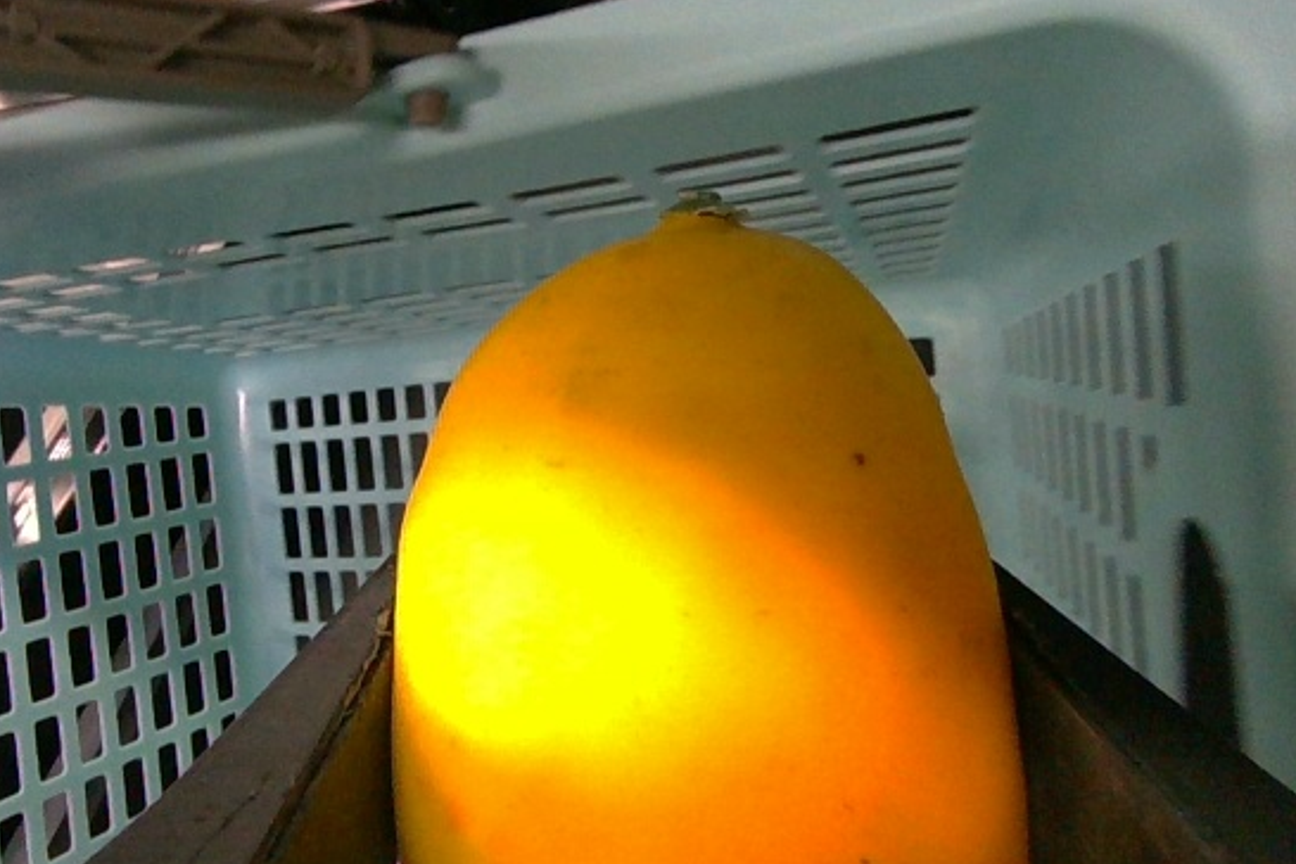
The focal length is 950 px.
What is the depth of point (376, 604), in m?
0.085
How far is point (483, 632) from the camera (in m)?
0.073
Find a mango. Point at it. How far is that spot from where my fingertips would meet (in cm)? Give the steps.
Where the fingertips would meet: pixel (668, 581), depth ≈ 10.0 cm
Mango: pixel (703, 573), depth ≈ 6.9 cm
Forward = object depth - fingertip depth = 6.9 - 10.0 = -3.1 cm
Right of the fingertips ≈ 0.0 cm
Down from the fingertips ≈ -0.8 cm
Distance = √(forward² + right² + down²) = √((-3.1)² + 0.0² + (-0.8)²) = 3.2 cm
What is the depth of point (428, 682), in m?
0.075
